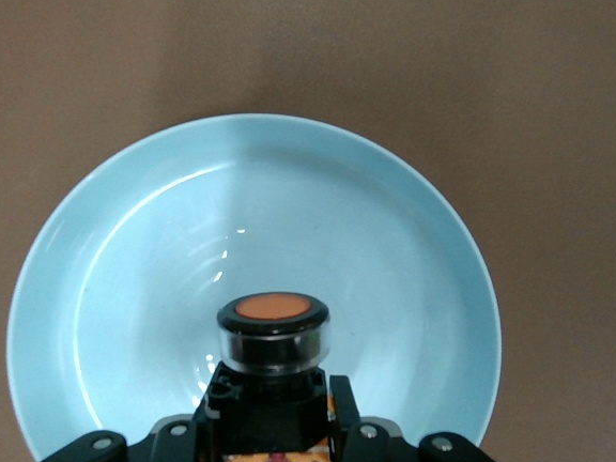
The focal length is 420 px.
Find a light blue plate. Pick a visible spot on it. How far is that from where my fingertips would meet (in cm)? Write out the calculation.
Where the fingertips would meet: at (281, 411), depth ≈ 16.4 cm
Light blue plate: at (219, 210), depth ≈ 16.0 cm
Forward = object depth - fingertip depth = 16.0 - 16.4 = -0.4 cm
Right of the fingertips ≈ -2.3 cm
Down from the fingertips ≈ -8.0 cm
Total distance = √(forward² + right² + down²) = √((-0.4)² + (-2.3)² + (-8.0)²) = 8.3 cm
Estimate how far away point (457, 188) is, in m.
0.171
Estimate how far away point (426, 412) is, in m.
0.176
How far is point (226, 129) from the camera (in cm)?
14.8
